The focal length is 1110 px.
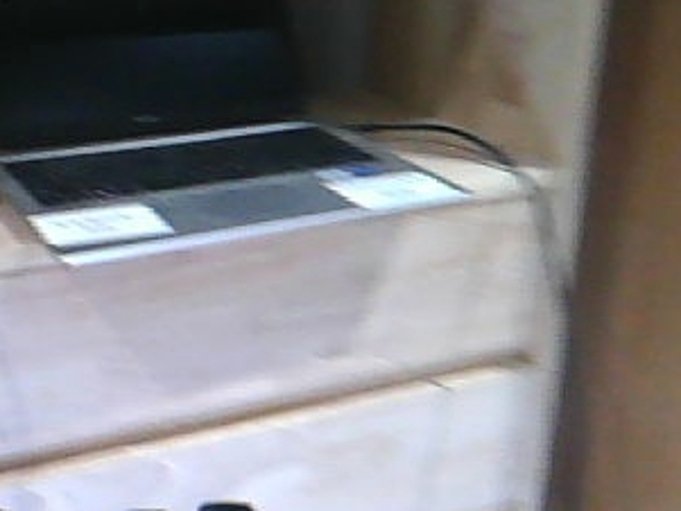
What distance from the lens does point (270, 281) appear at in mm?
818

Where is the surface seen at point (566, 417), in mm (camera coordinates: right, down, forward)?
(228, 166, 1180)

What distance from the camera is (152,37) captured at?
92.6 cm

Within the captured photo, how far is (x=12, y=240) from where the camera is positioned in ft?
2.365

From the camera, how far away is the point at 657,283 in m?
1.054

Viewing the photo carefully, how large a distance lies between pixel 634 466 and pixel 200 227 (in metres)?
0.582

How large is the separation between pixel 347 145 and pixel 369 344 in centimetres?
16.1

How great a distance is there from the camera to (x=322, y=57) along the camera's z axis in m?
1.174

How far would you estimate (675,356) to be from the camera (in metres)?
1.054

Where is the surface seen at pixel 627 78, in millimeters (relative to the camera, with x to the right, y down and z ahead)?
(248, -155, 1040)

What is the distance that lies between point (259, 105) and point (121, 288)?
10.60 inches

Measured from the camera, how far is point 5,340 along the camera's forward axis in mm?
722

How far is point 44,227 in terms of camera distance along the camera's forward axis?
0.711m

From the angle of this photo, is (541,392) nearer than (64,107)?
No

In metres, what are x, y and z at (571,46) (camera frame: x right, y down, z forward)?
(0.172, -0.158, 0.894)

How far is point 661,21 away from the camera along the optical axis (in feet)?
3.287

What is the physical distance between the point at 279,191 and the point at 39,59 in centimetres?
24.3

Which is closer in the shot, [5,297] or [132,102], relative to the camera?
[5,297]

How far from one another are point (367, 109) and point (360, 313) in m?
0.261

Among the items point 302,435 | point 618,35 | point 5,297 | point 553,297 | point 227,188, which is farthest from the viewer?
point 618,35

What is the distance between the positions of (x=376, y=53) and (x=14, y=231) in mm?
506

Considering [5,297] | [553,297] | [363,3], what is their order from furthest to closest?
1. [363,3]
2. [553,297]
3. [5,297]
